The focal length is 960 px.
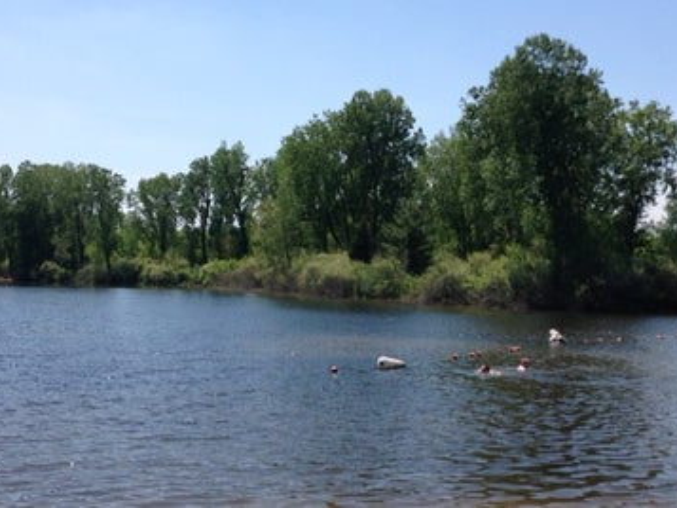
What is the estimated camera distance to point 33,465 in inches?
748

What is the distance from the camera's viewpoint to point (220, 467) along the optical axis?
1939 centimetres

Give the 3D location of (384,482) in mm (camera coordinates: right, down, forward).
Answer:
(879, 4420, 18602)

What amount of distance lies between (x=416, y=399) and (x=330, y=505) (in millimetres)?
12540

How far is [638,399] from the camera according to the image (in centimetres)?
3010

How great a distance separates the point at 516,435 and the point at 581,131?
190 ft

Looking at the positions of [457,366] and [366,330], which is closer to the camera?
[457,366]

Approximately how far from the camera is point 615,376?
35.7 m

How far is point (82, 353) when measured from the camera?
130 ft

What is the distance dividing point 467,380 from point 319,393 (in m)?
6.41

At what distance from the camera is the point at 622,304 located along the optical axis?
262 feet

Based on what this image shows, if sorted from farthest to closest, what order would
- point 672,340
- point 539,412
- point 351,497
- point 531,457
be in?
point 672,340
point 539,412
point 531,457
point 351,497

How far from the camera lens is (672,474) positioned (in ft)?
65.5

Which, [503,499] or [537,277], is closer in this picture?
[503,499]

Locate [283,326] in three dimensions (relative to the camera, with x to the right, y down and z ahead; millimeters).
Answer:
(-3218, 4268, 56100)

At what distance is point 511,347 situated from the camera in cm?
4487

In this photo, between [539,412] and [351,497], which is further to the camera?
[539,412]

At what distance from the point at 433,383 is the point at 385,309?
43.4 m

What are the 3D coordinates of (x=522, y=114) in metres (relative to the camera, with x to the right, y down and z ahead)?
(14.68, -11.13, 77.03)

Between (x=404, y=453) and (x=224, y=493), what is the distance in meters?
5.30

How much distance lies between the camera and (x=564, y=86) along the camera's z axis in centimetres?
7735

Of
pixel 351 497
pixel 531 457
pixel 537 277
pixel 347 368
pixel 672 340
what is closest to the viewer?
pixel 351 497

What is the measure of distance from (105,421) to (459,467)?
9203 millimetres
